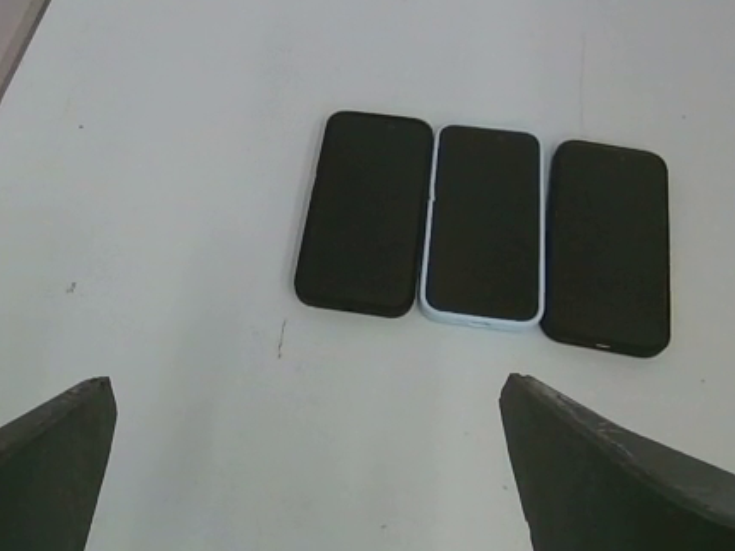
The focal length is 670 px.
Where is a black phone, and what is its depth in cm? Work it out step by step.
Location: (607, 296)
Edge pixels: (547, 246), (668, 251)
Size in the image = √((668 - 547)² + (251 - 246)²) = 121 px
Physical size ≈ 7.7 cm
Depth = focal length · physical size / size in the image = 670 · 7.7 / 121 = 42.6 cm
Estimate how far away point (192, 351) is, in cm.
40.9
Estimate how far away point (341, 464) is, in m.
0.379
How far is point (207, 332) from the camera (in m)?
0.414
